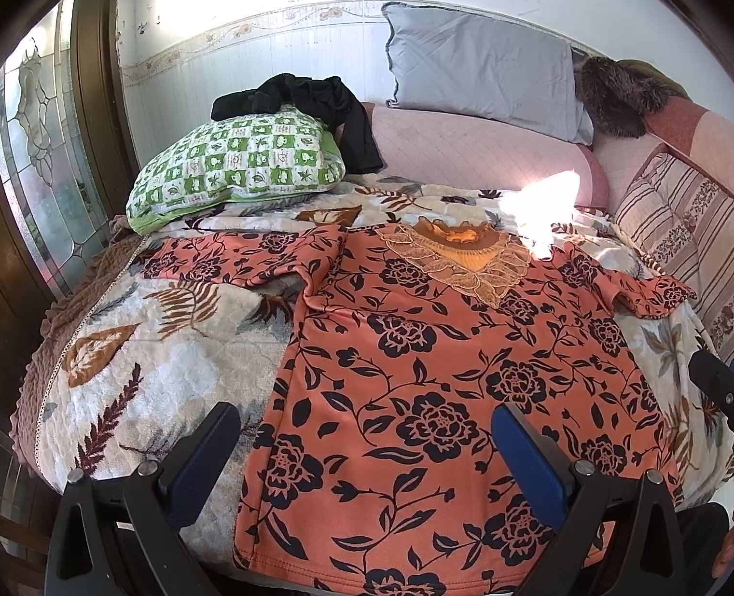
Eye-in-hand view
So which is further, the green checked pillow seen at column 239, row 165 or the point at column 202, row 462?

The green checked pillow seen at column 239, row 165.

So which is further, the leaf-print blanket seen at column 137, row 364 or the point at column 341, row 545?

The leaf-print blanket seen at column 137, row 364.

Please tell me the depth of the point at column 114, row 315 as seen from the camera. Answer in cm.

35.9 centimeters.

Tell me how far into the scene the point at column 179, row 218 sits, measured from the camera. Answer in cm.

56.1 centimeters.

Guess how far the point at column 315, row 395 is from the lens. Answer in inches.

10.9 inches.

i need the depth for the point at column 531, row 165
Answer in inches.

24.6 inches.

